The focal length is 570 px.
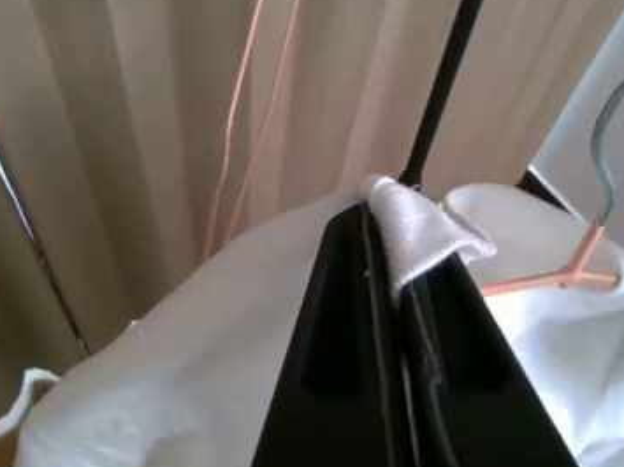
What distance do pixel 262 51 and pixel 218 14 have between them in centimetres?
9.1

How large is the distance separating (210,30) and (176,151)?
0.738 feet

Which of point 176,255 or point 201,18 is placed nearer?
point 201,18

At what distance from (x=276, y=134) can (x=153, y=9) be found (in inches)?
12.16

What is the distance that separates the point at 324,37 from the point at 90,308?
0.71 metres

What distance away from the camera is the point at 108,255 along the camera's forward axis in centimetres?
108.2

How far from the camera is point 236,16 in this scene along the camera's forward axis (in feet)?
2.67

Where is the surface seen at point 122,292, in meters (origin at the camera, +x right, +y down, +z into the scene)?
(-0.386, 0.121, 1.178)

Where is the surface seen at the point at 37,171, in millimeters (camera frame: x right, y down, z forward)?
(-414, -94, 881)

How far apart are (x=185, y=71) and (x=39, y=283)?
505 millimetres

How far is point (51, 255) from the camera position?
40.18 inches

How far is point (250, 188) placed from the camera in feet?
3.57

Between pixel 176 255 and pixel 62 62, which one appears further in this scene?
pixel 176 255

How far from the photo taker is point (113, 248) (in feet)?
3.53

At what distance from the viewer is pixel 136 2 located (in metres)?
0.75

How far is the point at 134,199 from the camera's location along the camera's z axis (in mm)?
1004

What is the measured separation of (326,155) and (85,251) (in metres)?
0.47

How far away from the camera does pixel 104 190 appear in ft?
3.17

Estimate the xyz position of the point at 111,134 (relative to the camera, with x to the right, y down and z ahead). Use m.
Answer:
(-0.305, -0.151, 0.887)

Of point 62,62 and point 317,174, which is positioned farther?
point 317,174

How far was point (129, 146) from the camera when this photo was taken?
3.022ft
